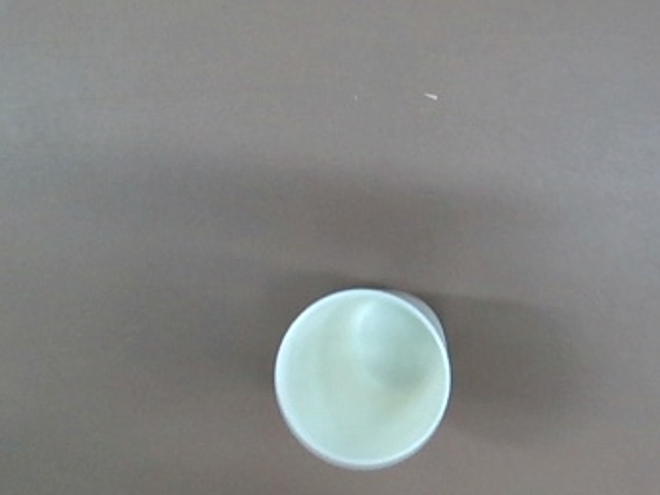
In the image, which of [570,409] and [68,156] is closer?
[570,409]

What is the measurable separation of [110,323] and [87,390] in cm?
4.2

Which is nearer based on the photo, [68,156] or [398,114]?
[398,114]

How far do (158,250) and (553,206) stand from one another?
0.214 metres

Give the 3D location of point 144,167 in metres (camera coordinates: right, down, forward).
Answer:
(-0.098, -0.043, 0.422)

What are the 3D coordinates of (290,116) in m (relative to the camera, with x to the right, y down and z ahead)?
(-0.019, -0.069, 0.400)

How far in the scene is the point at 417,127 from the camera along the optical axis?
1.258 feet

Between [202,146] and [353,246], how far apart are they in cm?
9.7

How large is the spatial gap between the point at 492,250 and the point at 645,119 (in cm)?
10.1

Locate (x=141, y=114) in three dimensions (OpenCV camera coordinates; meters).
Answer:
(-0.099, -0.071, 0.420)

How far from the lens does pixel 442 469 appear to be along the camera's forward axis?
393 mm

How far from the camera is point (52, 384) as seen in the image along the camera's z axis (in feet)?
1.461

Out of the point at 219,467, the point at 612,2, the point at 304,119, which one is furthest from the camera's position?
the point at 219,467

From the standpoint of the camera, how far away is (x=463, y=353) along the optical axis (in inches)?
15.18

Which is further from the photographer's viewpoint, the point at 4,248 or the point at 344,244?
the point at 4,248

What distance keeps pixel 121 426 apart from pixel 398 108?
236 millimetres

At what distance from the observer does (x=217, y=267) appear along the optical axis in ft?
1.363

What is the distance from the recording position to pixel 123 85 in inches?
16.58

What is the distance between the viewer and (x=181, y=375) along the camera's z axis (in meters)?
0.425

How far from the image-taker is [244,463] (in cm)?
42.0

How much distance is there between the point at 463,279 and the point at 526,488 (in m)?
0.118

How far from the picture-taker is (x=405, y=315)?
0.385 meters

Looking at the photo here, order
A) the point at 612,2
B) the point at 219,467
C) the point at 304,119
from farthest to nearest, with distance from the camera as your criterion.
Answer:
1. the point at 219,467
2. the point at 304,119
3. the point at 612,2
